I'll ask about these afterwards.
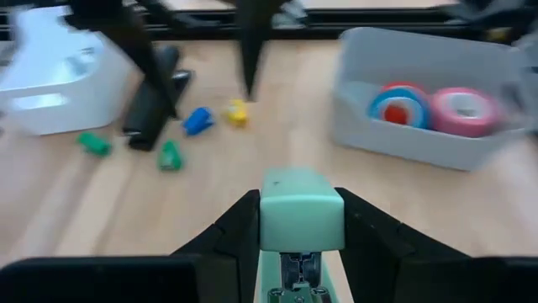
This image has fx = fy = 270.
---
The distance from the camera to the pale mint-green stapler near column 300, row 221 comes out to 9 centimetres.
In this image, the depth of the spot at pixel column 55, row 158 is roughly 34 centimetres.
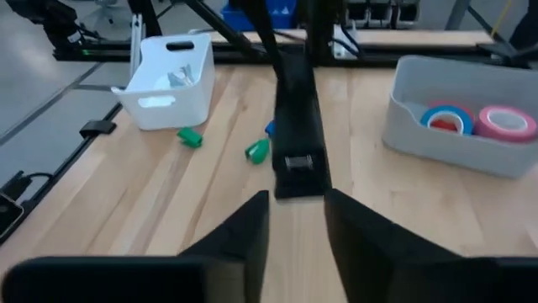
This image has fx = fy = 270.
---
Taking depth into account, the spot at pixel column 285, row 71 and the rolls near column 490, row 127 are 29 centimetres apart.
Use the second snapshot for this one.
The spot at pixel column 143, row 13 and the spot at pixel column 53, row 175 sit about 35 centimetres from each other.
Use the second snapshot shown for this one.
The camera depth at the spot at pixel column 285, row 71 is 23 centimetres.
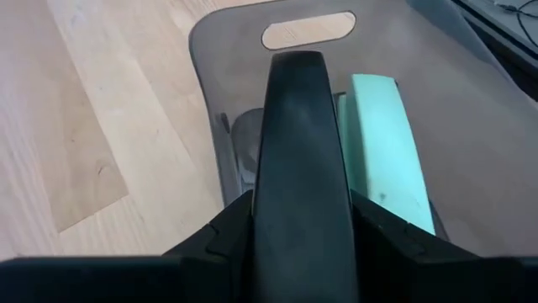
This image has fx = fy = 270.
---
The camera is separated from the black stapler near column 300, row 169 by 8 centimetres.
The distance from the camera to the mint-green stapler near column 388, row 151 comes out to 13 centimetres.
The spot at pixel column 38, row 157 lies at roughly 19 centimetres from the camera.
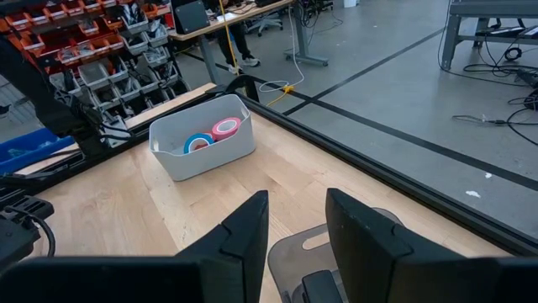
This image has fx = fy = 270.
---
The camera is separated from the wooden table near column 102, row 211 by 51 centimetres.
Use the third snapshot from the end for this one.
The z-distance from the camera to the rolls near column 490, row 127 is 34 centimetres.
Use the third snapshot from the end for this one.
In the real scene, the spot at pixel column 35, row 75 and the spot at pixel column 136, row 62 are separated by 268 centimetres, point to point.
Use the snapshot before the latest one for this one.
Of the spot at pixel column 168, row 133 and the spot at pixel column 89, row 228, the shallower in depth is the spot at pixel column 89, row 228.
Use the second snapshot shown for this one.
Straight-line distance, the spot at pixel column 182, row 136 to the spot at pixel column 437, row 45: 54 centimetres.
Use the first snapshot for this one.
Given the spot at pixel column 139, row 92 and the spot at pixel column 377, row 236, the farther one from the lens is the spot at pixel column 139, row 92.
